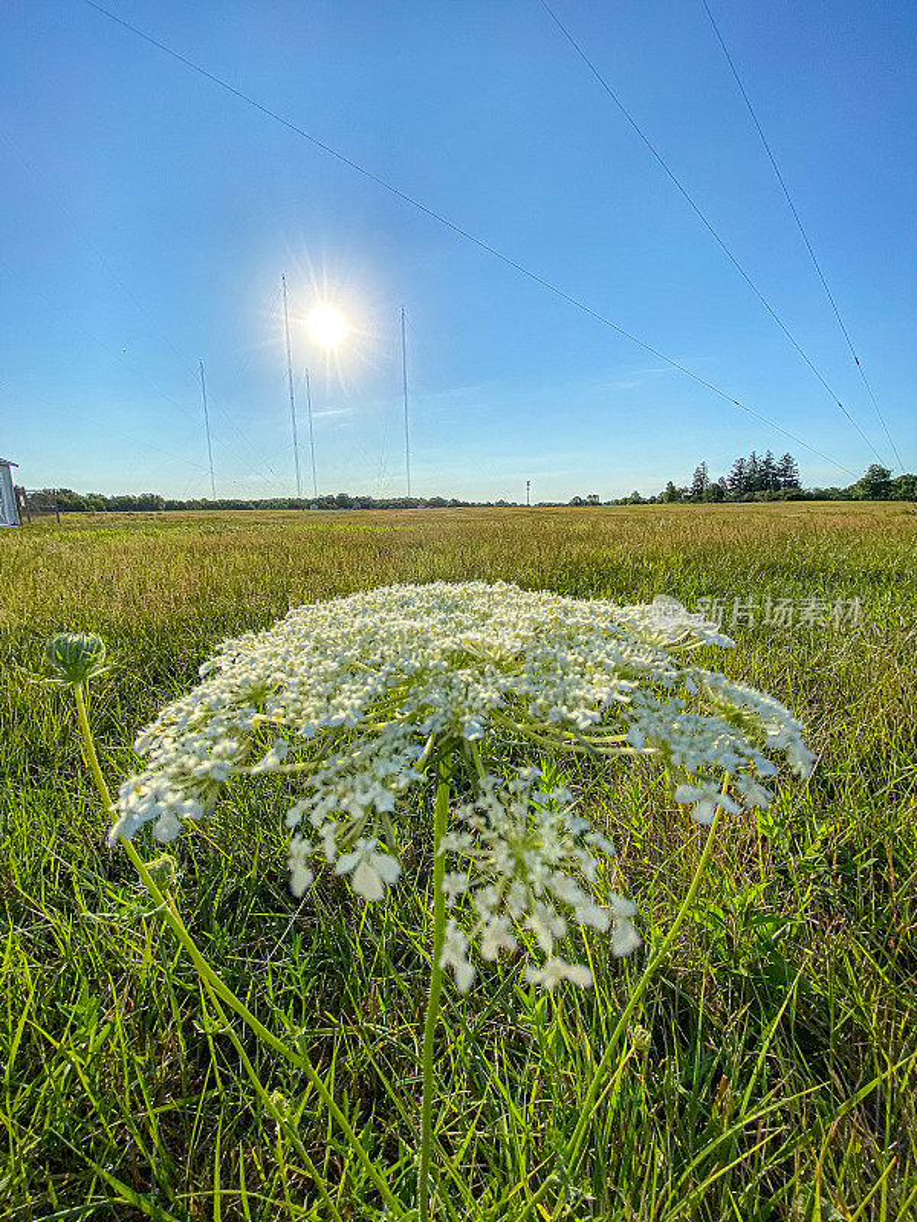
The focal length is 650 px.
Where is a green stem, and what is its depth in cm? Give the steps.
Pixel: (635, 1002)
Opposite edges: (567, 1170), (720, 807)
Span in the image = sqrt((720 - 567)^2 + (1170 - 807)^2) = 394 px
Real span: about 6.3 cm
Distance from the camera = focal length * real span / span in the image = 650 * 6.3 / 394 = 10.4 cm
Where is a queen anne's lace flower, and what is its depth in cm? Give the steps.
Pixel: (453, 704)
Opposite edges: (141, 741), (801, 741)
Span in the image = 801 - 141 = 660 px
Real span: about 10.6 cm
Distance from the camera = focal length * real span / span in the image = 650 * 10.6 / 660 = 10.4 cm
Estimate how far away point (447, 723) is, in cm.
9.9
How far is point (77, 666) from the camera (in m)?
0.108
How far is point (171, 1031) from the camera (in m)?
0.147
